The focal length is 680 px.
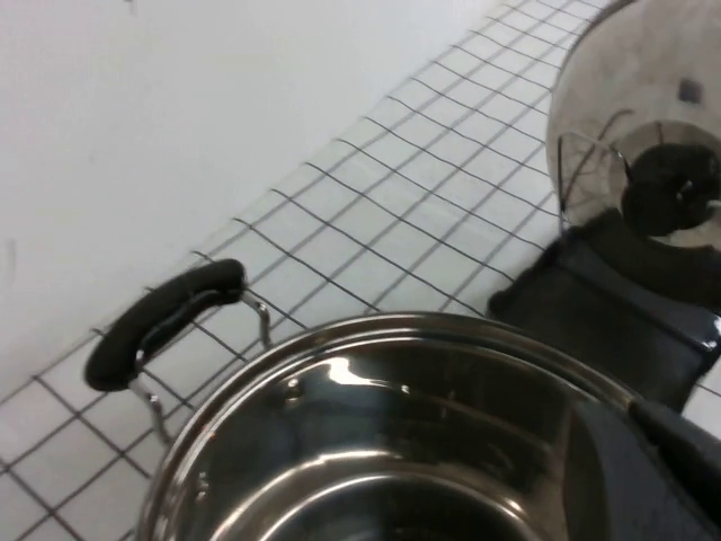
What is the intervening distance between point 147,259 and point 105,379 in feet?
0.819

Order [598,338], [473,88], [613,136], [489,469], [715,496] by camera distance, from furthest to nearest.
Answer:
[473,88]
[598,338]
[613,136]
[489,469]
[715,496]

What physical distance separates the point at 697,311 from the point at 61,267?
459 mm

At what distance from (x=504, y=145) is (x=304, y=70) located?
0.242 meters

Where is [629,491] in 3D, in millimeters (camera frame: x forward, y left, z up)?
(82, -33, -25)

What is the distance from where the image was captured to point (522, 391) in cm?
32.9

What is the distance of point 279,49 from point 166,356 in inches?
9.52

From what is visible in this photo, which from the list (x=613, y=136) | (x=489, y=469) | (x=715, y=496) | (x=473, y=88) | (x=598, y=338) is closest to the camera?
(x=715, y=496)

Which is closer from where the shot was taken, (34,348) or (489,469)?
(489,469)

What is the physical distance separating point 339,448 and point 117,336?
0.137m

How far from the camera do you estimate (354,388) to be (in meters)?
0.348

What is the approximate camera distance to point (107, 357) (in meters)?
0.279

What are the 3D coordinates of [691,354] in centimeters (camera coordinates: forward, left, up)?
(49.4, -24.1, -5.4)

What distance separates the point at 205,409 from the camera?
0.983 feet

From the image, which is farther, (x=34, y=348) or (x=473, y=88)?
(x=473, y=88)

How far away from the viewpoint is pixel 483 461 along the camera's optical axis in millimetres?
352

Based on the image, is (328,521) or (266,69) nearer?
(328,521)

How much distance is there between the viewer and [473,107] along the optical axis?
74.6cm

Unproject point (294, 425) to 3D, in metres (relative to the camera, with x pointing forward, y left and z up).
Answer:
(0.346, 0.031, -0.074)

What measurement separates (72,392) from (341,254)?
0.230m

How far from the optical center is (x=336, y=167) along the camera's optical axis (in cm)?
64.7

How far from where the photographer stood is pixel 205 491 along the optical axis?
1.015 ft

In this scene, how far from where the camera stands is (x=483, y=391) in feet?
1.110
